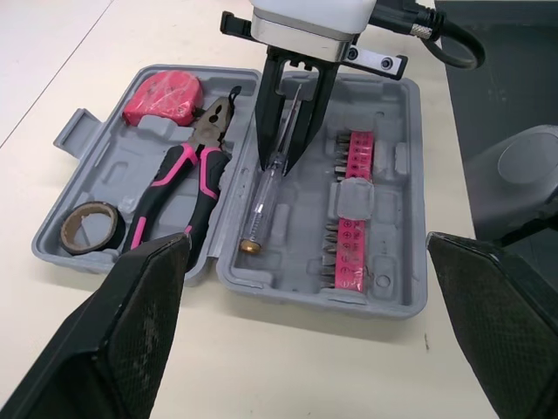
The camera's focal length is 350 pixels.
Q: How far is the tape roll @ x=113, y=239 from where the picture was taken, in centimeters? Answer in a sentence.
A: The tape roll @ x=113, y=239 is at a depth of 22.2 cm.
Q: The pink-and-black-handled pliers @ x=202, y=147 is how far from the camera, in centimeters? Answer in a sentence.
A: From where the picture was taken, the pink-and-black-handled pliers @ x=202, y=147 is about 26.0 cm away.
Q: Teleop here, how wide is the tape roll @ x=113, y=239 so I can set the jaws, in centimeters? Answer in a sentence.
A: To grasp the tape roll @ x=113, y=239, the gripper must open about 4.1 cm.
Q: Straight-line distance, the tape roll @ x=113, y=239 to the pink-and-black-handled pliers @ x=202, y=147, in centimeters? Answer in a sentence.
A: The distance separating the tape roll @ x=113, y=239 and the pink-and-black-handled pliers @ x=202, y=147 is roughly 9.1 cm.
